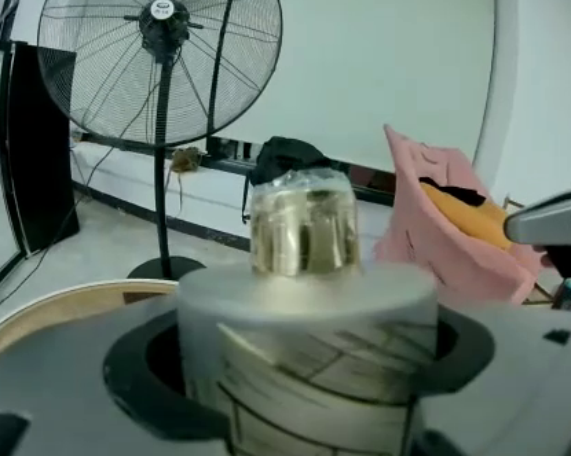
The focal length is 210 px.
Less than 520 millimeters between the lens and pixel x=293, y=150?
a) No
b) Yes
a)
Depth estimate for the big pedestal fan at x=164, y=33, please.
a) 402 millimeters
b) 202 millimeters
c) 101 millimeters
a)
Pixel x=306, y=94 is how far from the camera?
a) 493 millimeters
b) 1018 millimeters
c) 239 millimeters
b)
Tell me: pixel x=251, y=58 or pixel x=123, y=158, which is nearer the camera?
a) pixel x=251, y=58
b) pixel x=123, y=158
a)
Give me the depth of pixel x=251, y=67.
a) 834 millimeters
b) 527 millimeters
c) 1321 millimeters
b)
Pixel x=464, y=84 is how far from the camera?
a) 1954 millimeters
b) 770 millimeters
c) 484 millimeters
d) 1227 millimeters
b)
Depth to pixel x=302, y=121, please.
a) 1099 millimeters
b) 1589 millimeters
a)
